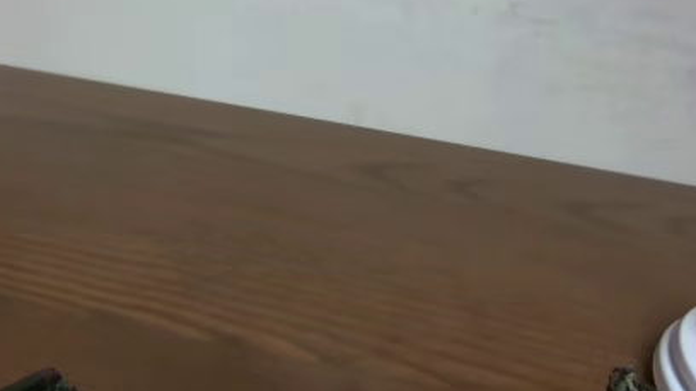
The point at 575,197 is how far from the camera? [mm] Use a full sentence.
The distance between the lens and the point at 575,197 is 525 mm.
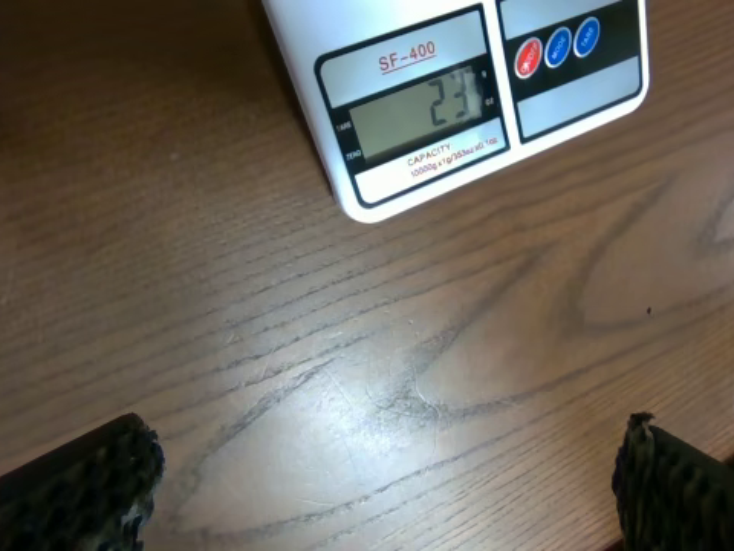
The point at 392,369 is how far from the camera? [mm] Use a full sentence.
The distance between the lens and the point at 392,369 is 222 mm.
